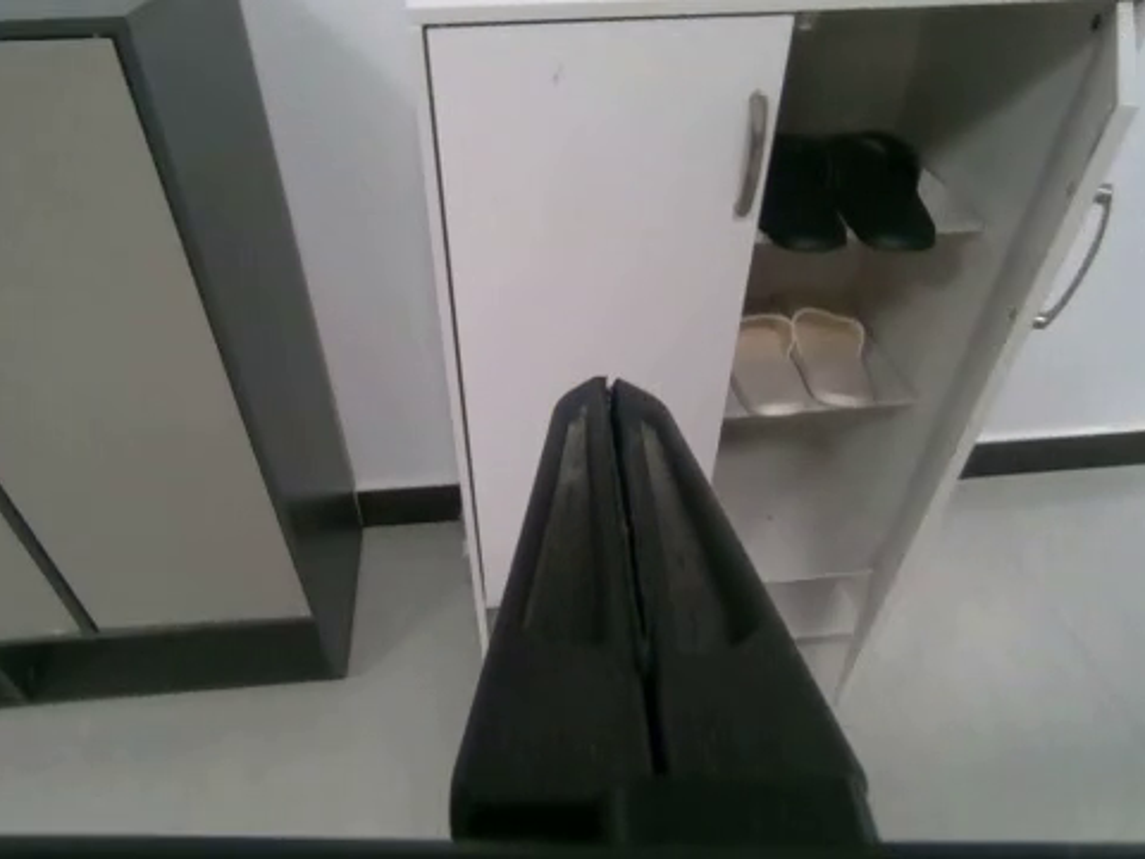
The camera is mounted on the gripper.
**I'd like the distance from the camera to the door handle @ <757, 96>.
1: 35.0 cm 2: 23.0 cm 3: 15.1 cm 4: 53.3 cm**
4

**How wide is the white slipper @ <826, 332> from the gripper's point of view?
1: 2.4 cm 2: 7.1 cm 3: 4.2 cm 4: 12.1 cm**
2

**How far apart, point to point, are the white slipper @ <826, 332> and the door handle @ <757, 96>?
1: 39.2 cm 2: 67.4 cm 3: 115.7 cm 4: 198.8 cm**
1

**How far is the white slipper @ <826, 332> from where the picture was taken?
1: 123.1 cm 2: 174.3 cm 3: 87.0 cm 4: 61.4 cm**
3

